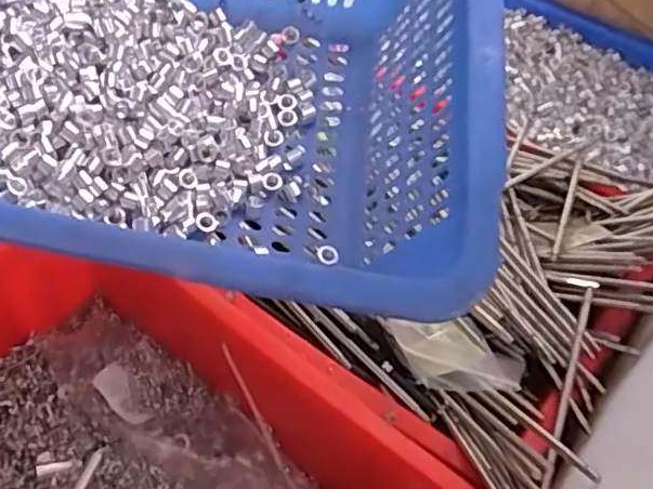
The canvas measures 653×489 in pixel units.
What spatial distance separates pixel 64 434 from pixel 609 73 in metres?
0.679

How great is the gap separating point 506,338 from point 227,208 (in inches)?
8.33

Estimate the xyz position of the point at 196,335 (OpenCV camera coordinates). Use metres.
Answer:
(-0.112, 0.077, 0.548)

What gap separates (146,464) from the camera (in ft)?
1.641

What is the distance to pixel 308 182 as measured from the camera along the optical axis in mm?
407

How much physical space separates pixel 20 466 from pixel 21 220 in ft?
1.052

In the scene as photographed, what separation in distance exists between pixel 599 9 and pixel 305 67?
20.22 inches

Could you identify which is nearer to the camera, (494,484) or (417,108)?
(417,108)

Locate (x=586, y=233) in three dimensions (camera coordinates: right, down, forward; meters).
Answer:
(0.186, -0.010, 0.543)

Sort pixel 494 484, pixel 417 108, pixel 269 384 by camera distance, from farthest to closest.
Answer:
pixel 269 384 → pixel 494 484 → pixel 417 108

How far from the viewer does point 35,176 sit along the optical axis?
1.149 ft

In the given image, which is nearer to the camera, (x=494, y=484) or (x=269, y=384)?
(x=494, y=484)

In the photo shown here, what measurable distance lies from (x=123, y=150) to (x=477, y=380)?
266 millimetres

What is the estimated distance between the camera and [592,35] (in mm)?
827

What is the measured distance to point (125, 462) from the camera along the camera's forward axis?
1.643 ft

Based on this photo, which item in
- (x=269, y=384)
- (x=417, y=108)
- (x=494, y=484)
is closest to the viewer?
(x=417, y=108)

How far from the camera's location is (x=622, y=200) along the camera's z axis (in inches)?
22.51

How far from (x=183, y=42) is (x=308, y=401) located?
282mm

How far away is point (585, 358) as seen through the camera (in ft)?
1.552

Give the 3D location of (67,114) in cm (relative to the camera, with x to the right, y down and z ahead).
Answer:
(-14.9, -7.5, 35.6)

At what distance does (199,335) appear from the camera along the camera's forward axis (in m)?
0.546

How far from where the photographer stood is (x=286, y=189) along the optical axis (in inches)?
15.83

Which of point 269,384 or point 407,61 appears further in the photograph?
point 269,384
